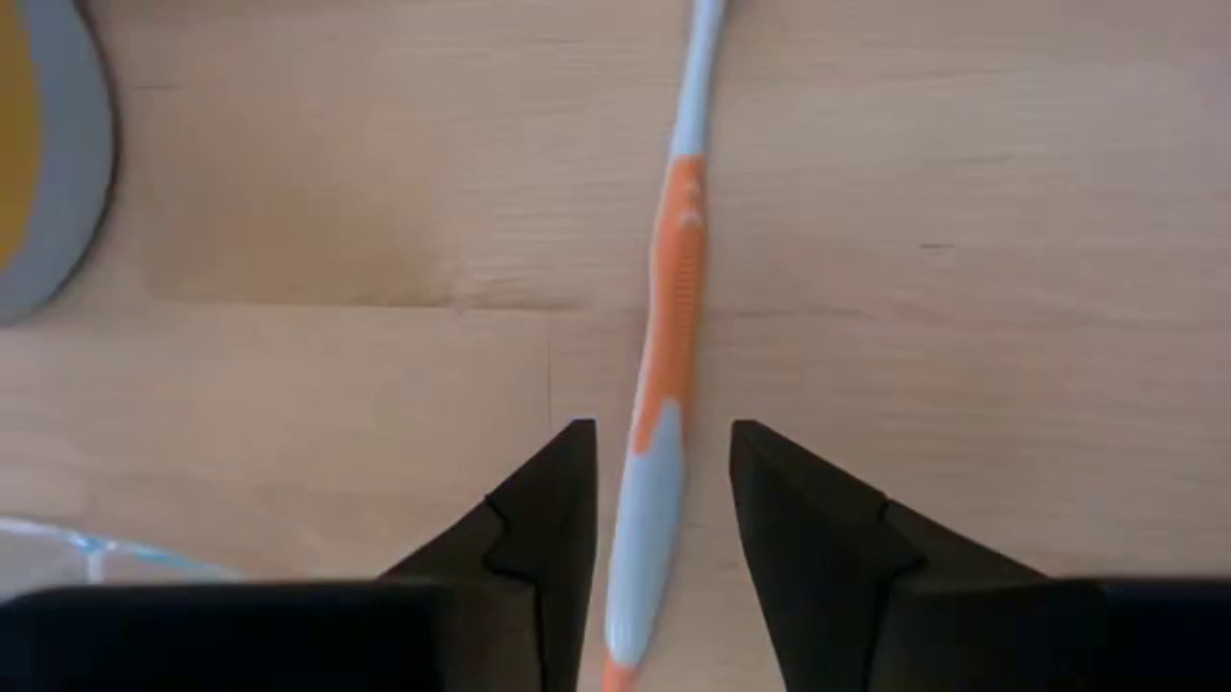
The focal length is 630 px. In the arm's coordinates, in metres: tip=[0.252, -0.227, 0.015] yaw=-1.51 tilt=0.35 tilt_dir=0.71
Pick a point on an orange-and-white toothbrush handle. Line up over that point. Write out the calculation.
Orange-and-white toothbrush handle: pixel (662, 393)
Spot straight below the gripper: (688, 417)
Gap right in the picture ≈ -0.006 m
Gap up in the picture ≈ 0.004 m
Picture right, in the arm's axes = (cos(yaw), sin(yaw)) = (cos(-1.51), sin(-1.51)) = (0.061, -0.998)
Picture up, in the arm's axes = (-sin(yaw), cos(yaw)) = (0.998, 0.061)
Move = gap right * picture right + gap up * picture up = -0.006 * (0.061, -0.998) + 0.004 * (0.998, 0.061) = (0.004, 0.006) m
Target = tip + move = (0.252, -0.227) + (0.004, 0.006) = (0.256, -0.221) m
Distance to move = sqrt(0.004^2 + 0.006^2) = 0.007 m
Already lined up (within 0.02 m)? 0.007 < 0.02, so yes
